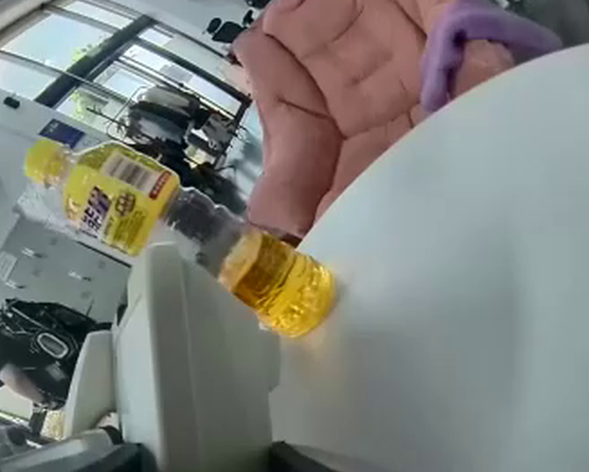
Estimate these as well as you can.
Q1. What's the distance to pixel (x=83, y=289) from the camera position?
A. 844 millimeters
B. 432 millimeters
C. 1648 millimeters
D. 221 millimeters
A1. C

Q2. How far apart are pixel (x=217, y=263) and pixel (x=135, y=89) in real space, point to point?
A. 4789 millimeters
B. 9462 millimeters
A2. A

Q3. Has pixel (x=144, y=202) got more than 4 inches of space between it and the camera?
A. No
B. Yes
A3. B

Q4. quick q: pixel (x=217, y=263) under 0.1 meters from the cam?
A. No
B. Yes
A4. A

